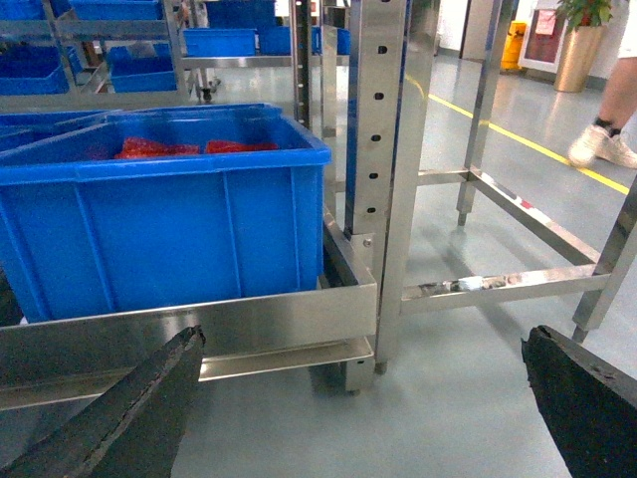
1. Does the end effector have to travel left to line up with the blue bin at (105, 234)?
Yes.
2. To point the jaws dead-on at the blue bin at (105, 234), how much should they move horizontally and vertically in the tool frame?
Left: 9.0 in, then down: 4.5 in.
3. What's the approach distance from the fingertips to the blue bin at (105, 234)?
10.4 in.
